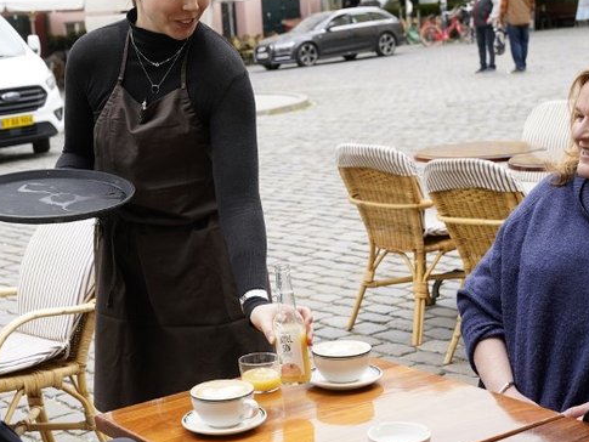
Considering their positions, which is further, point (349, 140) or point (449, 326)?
point (349, 140)

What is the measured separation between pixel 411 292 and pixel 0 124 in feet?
26.7

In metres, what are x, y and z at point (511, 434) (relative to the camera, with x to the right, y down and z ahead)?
(0.46, 0.45, 2.37)

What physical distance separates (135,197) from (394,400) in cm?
89

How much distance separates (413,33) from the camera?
38.2 meters

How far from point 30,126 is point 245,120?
452 inches

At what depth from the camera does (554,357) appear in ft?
9.44

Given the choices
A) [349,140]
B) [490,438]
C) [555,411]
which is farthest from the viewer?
[349,140]

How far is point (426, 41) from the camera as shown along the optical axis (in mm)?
37051

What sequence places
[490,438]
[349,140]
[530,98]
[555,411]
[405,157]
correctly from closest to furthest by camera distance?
[490,438]
[555,411]
[405,157]
[349,140]
[530,98]

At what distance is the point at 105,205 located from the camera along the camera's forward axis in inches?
108

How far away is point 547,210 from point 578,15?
3760cm

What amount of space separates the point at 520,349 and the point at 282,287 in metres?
0.69

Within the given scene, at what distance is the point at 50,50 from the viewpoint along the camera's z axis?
3559cm

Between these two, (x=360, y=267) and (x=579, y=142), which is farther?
(x=360, y=267)

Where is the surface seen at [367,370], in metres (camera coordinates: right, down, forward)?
(0.18, 0.38, 2.79)

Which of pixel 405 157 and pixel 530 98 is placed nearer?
pixel 405 157

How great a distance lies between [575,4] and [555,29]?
11.0 feet

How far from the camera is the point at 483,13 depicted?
70.1 feet

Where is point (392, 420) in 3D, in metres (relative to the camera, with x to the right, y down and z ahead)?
(0.22, 0.45, 2.49)

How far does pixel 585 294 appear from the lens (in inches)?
111

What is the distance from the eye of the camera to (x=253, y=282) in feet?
9.49

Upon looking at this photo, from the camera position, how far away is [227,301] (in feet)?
9.96
